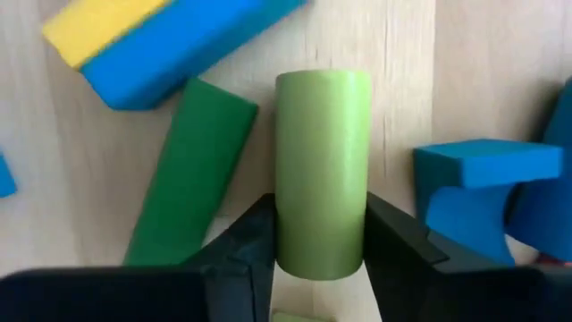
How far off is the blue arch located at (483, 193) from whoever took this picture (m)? The depth is 0.105 m.
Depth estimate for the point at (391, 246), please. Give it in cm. It's about 7.3 cm away.
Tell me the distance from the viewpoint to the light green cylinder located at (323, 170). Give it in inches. The light green cylinder located at (323, 170) sits about 3.2 in away.
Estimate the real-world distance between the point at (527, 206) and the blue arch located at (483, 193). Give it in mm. Close to 13 mm.
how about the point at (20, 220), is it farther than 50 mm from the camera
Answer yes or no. Yes.
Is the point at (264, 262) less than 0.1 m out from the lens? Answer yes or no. Yes.
